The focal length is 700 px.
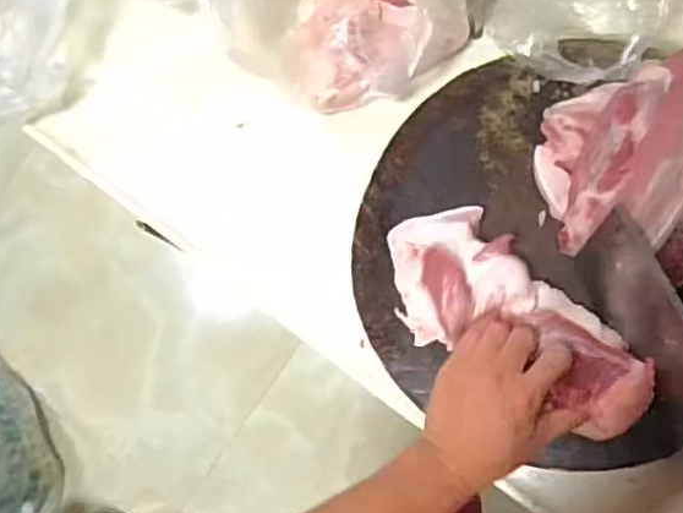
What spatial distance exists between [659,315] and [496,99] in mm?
237

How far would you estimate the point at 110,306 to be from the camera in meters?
1.71

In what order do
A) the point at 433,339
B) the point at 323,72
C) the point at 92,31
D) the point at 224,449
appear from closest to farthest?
the point at 433,339 → the point at 323,72 → the point at 92,31 → the point at 224,449

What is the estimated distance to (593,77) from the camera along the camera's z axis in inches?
22.74

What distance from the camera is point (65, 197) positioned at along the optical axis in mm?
1777

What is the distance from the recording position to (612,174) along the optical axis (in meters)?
0.52

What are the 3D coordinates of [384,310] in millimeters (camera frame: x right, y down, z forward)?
(40, 49, 610)

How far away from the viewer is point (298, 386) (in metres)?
1.42

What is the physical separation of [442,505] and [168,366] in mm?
1277

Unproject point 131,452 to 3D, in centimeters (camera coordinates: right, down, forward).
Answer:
(-46.7, 45.1, 160.9)

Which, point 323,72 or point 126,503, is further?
point 126,503

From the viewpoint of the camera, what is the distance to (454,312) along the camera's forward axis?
1.735 feet

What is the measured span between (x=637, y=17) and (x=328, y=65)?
0.27 metres

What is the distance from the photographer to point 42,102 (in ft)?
2.49

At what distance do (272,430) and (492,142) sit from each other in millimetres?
979

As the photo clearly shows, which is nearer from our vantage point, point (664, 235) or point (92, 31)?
point (664, 235)

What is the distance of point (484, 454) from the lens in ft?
1.58

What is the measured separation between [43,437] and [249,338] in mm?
501

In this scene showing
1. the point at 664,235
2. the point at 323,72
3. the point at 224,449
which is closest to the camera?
the point at 664,235

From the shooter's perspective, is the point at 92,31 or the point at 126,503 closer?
the point at 92,31

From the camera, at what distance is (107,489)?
1.59 metres

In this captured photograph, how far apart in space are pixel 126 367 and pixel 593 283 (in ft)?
4.40

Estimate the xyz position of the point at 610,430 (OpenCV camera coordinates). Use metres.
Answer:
(0.208, 0.134, 0.508)
